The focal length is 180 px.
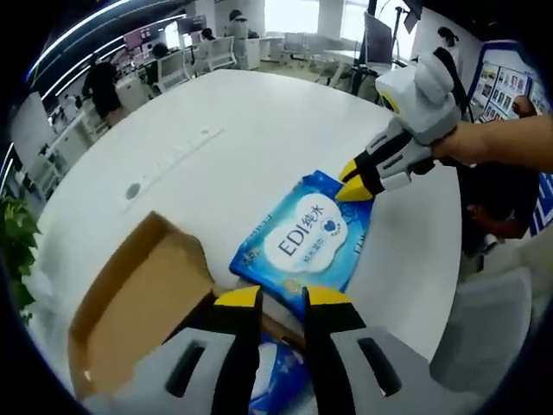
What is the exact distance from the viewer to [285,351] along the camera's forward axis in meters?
0.119

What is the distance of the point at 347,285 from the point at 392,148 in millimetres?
177

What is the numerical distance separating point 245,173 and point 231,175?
0.084 feet

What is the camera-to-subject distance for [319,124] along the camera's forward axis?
1.297 ft

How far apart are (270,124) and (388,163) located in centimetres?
29.8

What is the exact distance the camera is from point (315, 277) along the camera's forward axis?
17.6 centimetres

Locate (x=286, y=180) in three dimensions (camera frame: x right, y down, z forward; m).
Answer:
(0.005, -0.042, 0.294)

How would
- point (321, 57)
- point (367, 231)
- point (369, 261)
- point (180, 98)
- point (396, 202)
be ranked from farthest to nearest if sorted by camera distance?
point (321, 57) > point (180, 98) > point (396, 202) > point (367, 231) > point (369, 261)

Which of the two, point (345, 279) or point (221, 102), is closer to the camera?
point (345, 279)

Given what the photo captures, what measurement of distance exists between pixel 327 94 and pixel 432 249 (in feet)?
1.790

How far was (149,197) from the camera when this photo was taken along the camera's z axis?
0.888 ft

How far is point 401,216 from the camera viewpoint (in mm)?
258

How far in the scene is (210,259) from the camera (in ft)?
0.714

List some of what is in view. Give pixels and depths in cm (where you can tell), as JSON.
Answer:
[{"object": "round white table", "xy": [216, 130], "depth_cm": 38.1}, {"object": "open cardboard shoe box", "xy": [138, 303]}, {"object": "blue wet-wipe pack", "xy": [304, 235], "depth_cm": 20.0}]

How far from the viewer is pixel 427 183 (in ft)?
0.999

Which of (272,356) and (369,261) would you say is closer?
(272,356)

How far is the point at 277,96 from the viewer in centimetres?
49.2

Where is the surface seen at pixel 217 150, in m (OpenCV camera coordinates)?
(-0.132, -0.110, 0.336)
